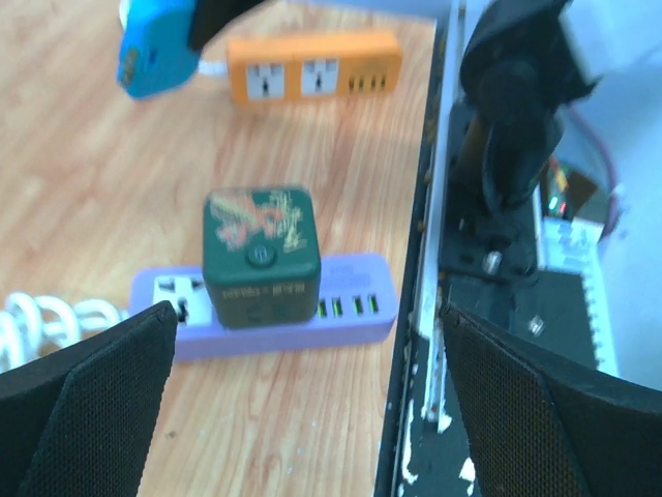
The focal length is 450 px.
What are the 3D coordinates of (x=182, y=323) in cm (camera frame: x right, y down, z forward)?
(-8.5, 4.3, 25.1)

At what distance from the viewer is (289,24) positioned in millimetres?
505

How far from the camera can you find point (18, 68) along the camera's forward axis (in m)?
0.42

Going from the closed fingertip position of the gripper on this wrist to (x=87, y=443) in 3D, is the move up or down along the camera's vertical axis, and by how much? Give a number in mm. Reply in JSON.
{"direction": "down", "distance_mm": 20}

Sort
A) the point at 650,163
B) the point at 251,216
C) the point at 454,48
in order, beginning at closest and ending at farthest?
the point at 251,216, the point at 650,163, the point at 454,48

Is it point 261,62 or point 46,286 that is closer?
point 46,286

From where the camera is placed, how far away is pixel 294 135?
1.303 ft

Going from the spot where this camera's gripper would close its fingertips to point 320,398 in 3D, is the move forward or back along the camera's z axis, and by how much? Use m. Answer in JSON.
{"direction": "forward", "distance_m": 0.115}

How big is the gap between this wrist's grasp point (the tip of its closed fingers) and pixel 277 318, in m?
0.10

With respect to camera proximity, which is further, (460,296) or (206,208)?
(460,296)

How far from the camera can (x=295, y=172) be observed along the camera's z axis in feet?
1.21

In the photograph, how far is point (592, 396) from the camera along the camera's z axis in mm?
75

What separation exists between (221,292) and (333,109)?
267 mm

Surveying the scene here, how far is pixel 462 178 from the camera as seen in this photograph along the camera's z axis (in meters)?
0.35

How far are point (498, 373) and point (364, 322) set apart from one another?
161 mm

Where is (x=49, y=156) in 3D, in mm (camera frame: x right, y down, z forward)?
(-234, -76, 357)

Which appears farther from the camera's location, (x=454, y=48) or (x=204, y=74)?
(x=454, y=48)

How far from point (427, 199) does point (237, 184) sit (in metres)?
0.15

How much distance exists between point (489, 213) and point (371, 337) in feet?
0.46

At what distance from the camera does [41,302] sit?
0.24m

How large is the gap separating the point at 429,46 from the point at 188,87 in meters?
0.27

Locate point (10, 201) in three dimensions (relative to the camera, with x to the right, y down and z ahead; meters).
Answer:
(-0.245, -0.036, 0.327)

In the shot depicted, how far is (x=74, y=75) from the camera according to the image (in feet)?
1.38

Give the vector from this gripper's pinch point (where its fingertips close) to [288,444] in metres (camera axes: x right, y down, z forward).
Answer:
(-0.016, 0.089, 0.098)

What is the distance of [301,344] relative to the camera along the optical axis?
0.895 ft

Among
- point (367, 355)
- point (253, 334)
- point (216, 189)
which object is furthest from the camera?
point (216, 189)

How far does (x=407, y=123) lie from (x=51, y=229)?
1.020ft
